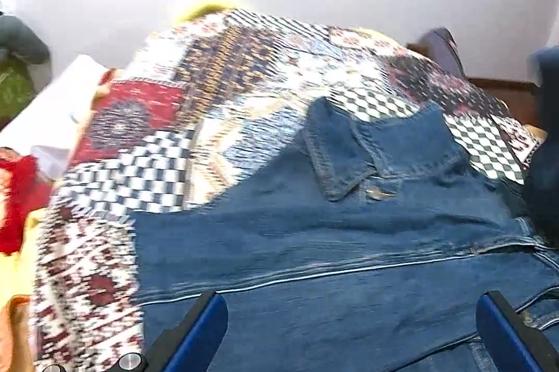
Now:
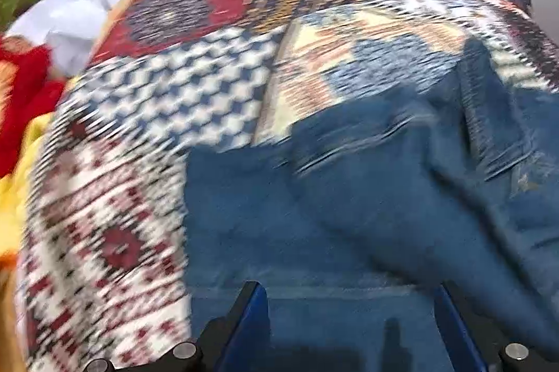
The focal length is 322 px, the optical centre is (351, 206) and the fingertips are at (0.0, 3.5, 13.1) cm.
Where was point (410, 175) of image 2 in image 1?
[276, 208]
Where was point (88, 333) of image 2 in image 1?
[79, 349]
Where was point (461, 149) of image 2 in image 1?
[314, 182]
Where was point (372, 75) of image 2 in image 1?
[256, 146]
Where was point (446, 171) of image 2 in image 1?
[303, 200]
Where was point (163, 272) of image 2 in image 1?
[130, 304]
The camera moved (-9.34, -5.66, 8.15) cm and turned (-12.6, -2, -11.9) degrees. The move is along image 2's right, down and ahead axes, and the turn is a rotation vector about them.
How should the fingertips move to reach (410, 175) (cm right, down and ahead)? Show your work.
Same point in image 1: (276, 208)
Lens distortion: small
With the camera's turn undone = (276, 208) rotated by (12.6, 2, 11.9) degrees = (294, 122)
Parallax in x = 294 - 410 = -116 px
Pixels from centre = 294 - 351 = -57 px
Depth = (focal length × move right - pixels from centre × move ahead) / parallax = (322 × (-9.34) - (-57) × 8.15) / (-116) = (-3007.48 - (-464.55)) / (-116) = -2542.93 / (-116) = 21.9 cm
Right of the camera = (x - centre x) × depth / focal length = (410 - 351) × 21.9 / 322 = 4.0 cm
Down from the camera = (y - centre y) × depth / focal length = (175 - 206) × 21.9 / 322 = -2.1 cm
Offset = (right, down, depth) - fingertips = (4.0, -2.1, 21.9) - (0.0, 3.5, 13.1) = (4.0, -5.6, 8.8) cm
Between the fingers? no
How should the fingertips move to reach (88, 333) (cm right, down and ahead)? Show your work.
Same point in image 1: (79, 349)
Lens distortion: significant, but it mostly cancels in the depth
With the camera's turn undone = (79, 349) rotated by (12.6, 2, 11.9) degrees = (96, 216)
Parallax in y = 216 - 333 = -117 px
Pixels from centre = 216 - 206 = 10 px
Depth = (focal length × move down - pixels from centre × move ahead) / parallax = (322 × (-5.66) - 10 × 8.15) / (-117) = (-1822.52 - 81.5) / (-117) = -1904.02 / (-117) = 16.3 cm
Right of the camera ≈ -19.4 cm
Down from the camera ≈ 9.4 cm
Offset = (right, down, depth) - fingertips = (-19.4, 9.4, 16.3) - (0.0, 3.5, 13.1) = (-19.4, 5.9, 3.2) cm
Between the fingers? no
